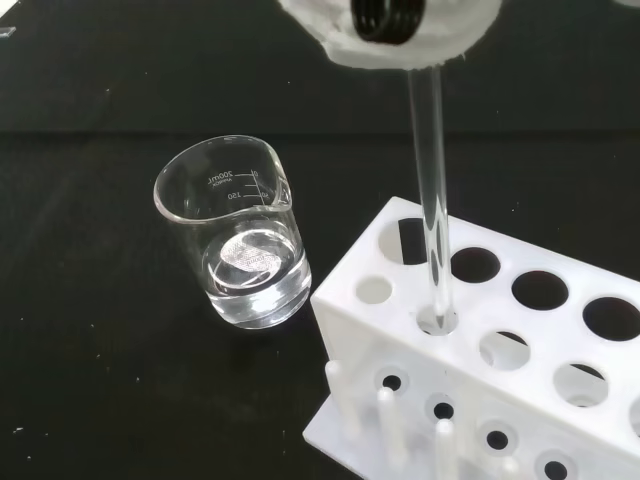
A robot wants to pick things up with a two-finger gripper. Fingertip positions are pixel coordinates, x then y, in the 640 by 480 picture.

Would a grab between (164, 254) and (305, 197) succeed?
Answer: Yes

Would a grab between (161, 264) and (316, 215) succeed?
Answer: Yes

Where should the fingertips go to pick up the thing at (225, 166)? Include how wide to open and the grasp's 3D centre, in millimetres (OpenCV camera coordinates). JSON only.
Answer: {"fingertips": [[153, 245], [306, 186]], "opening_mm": 89, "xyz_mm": [-50, -14, 337]}

